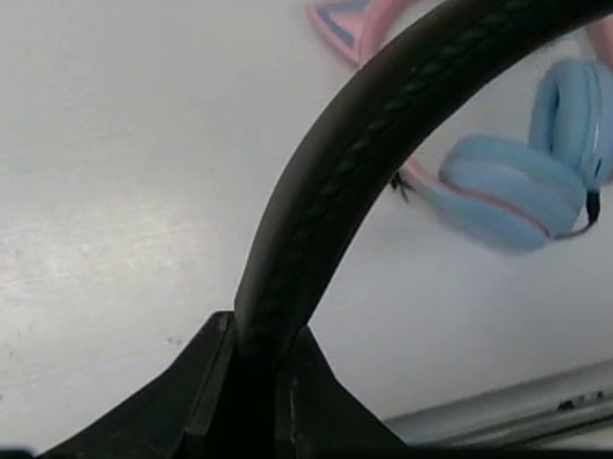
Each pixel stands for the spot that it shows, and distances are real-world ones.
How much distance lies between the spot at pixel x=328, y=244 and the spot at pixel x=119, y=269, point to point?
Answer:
37.6 centimetres.
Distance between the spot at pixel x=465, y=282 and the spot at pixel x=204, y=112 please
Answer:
21.1 centimetres.
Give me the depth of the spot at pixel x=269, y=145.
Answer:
48.3 centimetres.
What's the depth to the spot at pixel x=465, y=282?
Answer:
49.4 centimetres.
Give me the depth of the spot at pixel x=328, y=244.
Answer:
10.9 centimetres.
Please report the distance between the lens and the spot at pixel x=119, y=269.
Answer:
46.3 centimetres.
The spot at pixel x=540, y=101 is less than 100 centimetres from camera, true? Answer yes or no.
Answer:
Yes.
